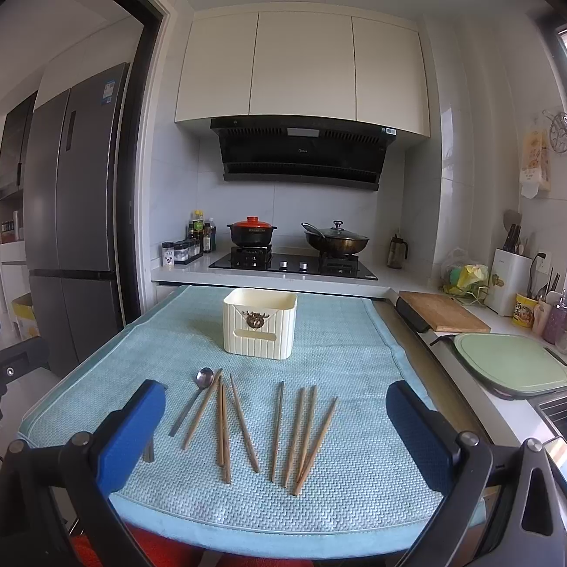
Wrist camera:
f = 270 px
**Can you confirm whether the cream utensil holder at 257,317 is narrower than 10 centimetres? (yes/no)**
no

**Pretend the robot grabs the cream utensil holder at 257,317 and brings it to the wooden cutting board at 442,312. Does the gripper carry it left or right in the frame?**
right

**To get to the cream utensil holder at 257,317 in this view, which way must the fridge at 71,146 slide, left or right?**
right

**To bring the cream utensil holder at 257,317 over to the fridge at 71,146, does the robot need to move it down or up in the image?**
up

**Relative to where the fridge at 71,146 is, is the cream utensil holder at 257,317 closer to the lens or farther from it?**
closer

